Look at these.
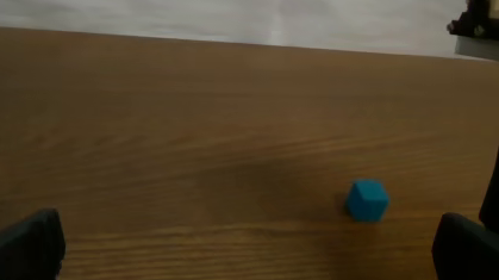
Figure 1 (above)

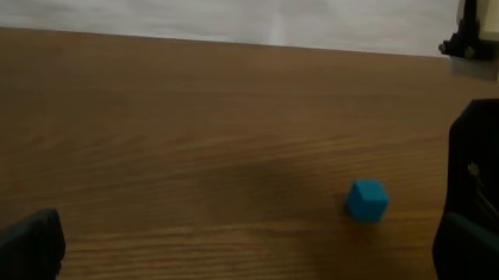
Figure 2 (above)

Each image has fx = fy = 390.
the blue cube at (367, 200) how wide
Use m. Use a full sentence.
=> The physical width of the blue cube at (367, 200) comes out to 0.038 meters.
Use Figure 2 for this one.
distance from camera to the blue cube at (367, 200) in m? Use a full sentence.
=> The distance between the lens and the blue cube at (367, 200) is 0.344 meters.
